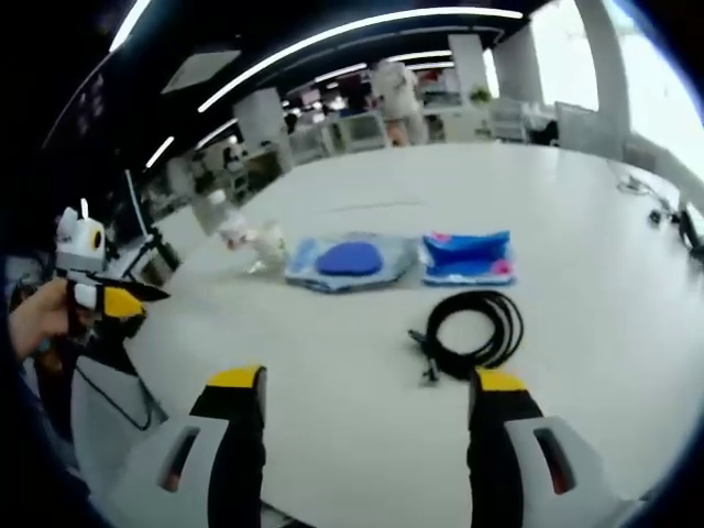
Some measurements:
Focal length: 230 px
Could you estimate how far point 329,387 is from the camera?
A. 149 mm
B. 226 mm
B.
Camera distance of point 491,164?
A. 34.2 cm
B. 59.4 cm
B.
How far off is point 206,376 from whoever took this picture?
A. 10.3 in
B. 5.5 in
A.
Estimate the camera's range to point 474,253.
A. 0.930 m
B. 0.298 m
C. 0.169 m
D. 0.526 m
B.
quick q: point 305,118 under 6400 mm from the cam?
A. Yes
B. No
A.
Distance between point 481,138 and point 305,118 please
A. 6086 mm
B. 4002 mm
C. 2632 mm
C.
